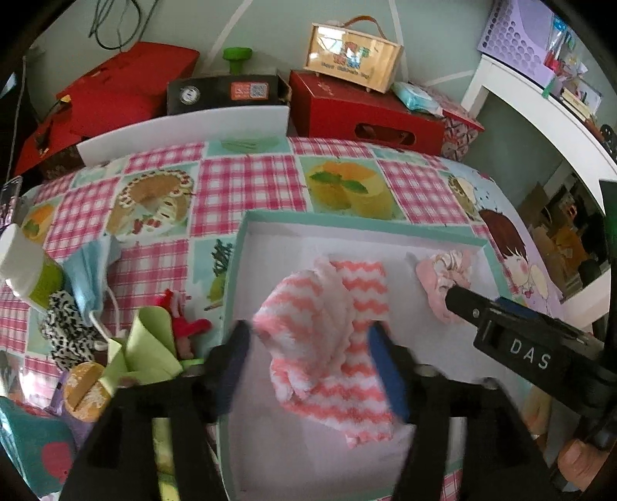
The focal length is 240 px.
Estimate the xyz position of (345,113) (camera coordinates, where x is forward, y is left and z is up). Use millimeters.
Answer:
(368, -70, 280)

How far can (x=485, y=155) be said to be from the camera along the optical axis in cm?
76.3

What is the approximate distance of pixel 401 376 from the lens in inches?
2.81

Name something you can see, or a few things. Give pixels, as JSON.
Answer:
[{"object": "pink-and-white zigzag fluffy cloth", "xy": [332, 339]}, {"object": "blue face mask", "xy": [91, 270]}, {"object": "black-and-white patterned cloth", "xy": [66, 328]}, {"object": "wooden case", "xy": [351, 54]}, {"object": "green-and-white container", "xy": [31, 274]}]

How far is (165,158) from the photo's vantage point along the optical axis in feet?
0.846

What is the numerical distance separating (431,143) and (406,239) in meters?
0.375

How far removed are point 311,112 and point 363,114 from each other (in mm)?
104

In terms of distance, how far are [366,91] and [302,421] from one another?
0.587m

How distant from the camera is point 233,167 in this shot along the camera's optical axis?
263 mm

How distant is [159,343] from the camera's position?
0.416 ft

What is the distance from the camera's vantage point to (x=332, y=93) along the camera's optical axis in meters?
0.368

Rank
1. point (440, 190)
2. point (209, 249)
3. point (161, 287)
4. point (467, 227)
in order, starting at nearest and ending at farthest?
point (161, 287), point (209, 249), point (467, 227), point (440, 190)

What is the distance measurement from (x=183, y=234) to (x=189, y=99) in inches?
9.31

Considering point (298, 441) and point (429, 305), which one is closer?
point (298, 441)

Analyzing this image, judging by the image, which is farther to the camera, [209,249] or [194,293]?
[209,249]

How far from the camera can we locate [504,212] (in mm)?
322

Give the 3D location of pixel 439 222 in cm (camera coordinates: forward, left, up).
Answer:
(27.4, -17.4, 5.6)

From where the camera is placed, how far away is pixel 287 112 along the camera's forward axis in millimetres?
319
